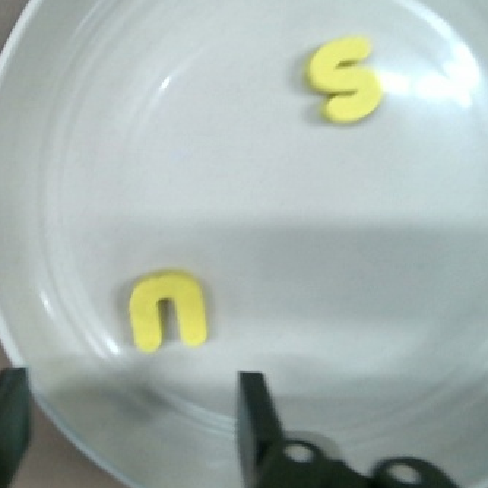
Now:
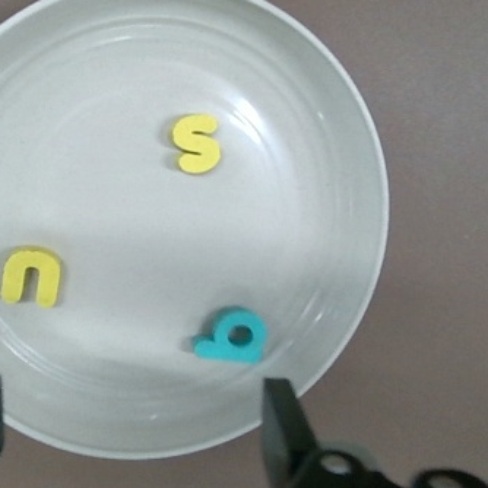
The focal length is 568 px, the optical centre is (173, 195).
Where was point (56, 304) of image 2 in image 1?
[208, 339]
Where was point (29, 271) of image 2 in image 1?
[163, 303]
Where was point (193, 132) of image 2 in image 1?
[339, 64]
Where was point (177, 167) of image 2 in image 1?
[325, 119]
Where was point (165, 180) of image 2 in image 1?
[312, 141]
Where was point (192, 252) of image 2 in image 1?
[370, 232]
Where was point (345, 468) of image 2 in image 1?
on the gripper
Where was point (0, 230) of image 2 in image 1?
[111, 252]
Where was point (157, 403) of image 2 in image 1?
[364, 448]
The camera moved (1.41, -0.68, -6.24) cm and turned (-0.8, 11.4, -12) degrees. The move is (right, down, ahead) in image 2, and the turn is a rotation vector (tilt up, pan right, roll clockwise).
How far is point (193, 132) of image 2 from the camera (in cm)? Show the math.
In image 1: (339, 64)
Lens distortion: small
Corrected for the turn = (339, 64) rotated by (0.8, -11.4, 12) degrees = (246, 86)
Parallax in x = 246 - 193 = 53 px
Pixels from centre = 246 - 173 = 73 px
Depth = (focal length · move right - pixels from centre · move ahead) / parallax = (568 · 1.41 - 73 · (-6.24)) / 53 = (800.88 - (-455.52)) / 53 = 1256.4 / 53 = 23.7 cm
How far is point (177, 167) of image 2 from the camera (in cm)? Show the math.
In image 1: (325, 119)
Lens distortion: small
Corrected for the turn = (325, 119) rotated by (0.8, -11.4, 12) degrees = (222, 134)
Parallax in x = 222 - 177 = 45 px
Pixels from centre = 222 - 173 = 49 px
Depth = (focal length · move right - pixels from centre · move ahead) / parallax = (568 · 1.41 - 49 · (-6.24)) / 45 = (800.88 - (-305.76)) / 45 = 1106.64 / 45 = 24.6 cm
